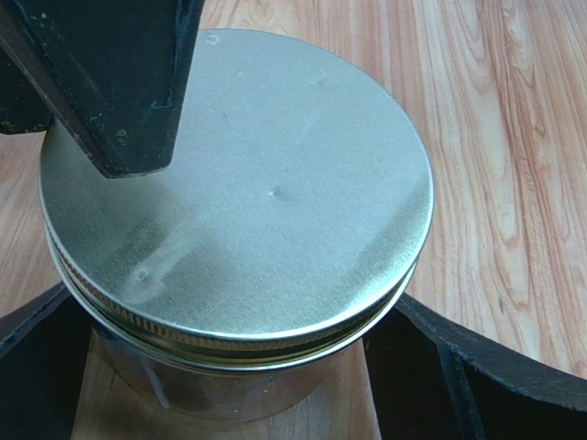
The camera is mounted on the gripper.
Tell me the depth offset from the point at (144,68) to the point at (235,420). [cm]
6.8

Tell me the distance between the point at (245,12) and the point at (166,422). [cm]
18.4

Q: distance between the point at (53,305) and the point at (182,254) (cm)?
4.3

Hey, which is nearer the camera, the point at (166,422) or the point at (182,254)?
point at (182,254)

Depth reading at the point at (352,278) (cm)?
9.2

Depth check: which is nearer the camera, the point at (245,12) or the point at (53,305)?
point at (53,305)

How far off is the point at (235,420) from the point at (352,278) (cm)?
6.9

